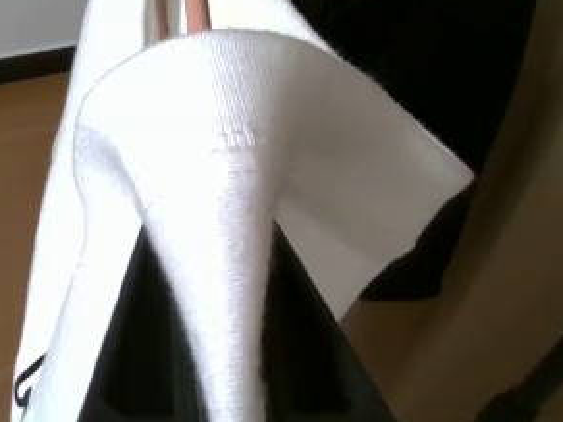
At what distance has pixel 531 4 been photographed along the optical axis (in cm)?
60.3

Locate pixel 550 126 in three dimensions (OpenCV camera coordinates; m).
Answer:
(0.262, -0.083, 0.684)

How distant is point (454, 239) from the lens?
0.760m

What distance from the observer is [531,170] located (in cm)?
72.8

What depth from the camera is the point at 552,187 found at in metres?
0.717

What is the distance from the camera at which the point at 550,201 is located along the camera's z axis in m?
0.725

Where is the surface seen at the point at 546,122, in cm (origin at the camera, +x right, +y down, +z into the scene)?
(25.9, -8.7, 68.6)

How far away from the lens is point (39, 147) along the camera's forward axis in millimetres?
1590

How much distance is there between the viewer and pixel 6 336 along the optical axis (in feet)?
3.976

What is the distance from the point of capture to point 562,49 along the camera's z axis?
644 millimetres

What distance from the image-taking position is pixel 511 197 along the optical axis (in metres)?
0.762

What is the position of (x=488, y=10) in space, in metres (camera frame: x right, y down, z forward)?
(0.179, -0.177, 0.604)
